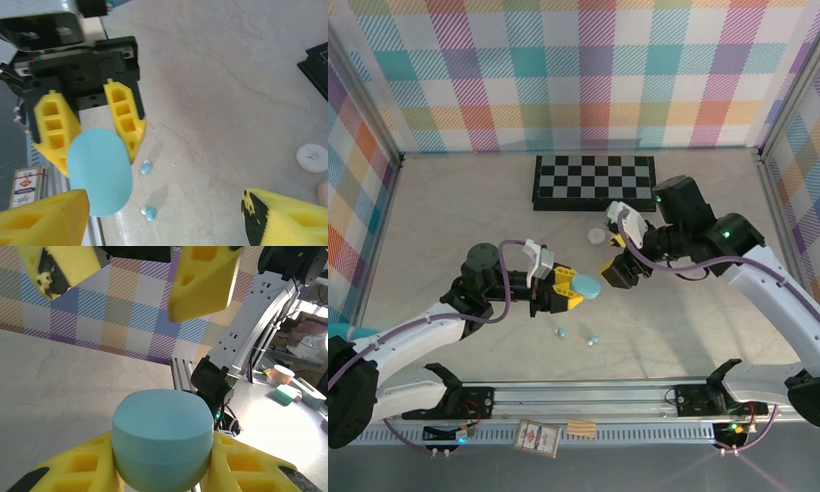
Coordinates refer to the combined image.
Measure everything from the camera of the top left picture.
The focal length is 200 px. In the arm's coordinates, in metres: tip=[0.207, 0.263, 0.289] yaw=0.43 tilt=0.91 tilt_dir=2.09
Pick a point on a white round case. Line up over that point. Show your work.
White round case: pixel (312, 157)
Where the gripper would land: (184, 213)
Error right in the image ≈ 0.216 m
Error up in the image ≈ 0.079 m
Image right, in the arm's axes = (cos(yaw), sin(yaw)) = (cos(0.43), sin(0.43)) = (0.909, 0.417)
Image up, in the arm's axes = (-sin(yaw), cos(yaw)) = (-0.417, 0.909)
Move = error right × image right + error up × image up = 0.216 × (0.909, 0.417) + 0.079 × (-0.417, 0.909) = (0.163, 0.162) m
Target = tip + move = (0.207, 0.263) + (0.163, 0.162) = (0.370, 0.425) m
Length of the move = √(0.163² + 0.162²) = 0.230 m
Lined up to begin with (within 0.02 m)? 0.230 ≥ 0.02, so no
